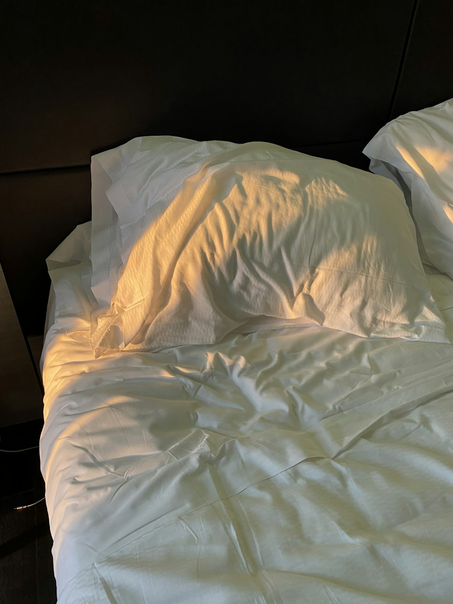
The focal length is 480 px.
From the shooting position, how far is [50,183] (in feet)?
3.48

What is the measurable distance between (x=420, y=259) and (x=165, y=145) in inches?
22.9

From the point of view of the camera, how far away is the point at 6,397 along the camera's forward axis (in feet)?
4.45

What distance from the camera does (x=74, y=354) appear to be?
92 centimetres

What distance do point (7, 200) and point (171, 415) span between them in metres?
0.62

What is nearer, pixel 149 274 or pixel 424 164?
pixel 149 274

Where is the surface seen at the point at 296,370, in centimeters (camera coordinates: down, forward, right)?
(13, 87, 13)

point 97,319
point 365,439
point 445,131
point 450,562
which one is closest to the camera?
point 450,562

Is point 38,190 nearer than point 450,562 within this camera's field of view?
No

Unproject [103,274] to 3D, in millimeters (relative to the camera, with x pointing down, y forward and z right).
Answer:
(-57, 1011, -260)

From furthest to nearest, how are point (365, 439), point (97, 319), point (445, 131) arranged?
point (445, 131) > point (97, 319) > point (365, 439)

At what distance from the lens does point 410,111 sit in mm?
1286

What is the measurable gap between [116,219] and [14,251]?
0.26 metres

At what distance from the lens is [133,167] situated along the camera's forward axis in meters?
0.99

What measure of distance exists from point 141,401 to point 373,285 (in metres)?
0.47

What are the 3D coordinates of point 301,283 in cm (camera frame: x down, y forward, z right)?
(-3, 89, 14)

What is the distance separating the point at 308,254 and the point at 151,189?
33 cm

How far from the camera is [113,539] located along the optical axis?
63 cm

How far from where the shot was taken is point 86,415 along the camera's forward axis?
0.77 m

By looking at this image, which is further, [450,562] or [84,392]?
[84,392]

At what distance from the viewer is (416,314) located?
94 centimetres

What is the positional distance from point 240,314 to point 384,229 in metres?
0.32

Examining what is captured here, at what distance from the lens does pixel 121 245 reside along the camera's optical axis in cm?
97
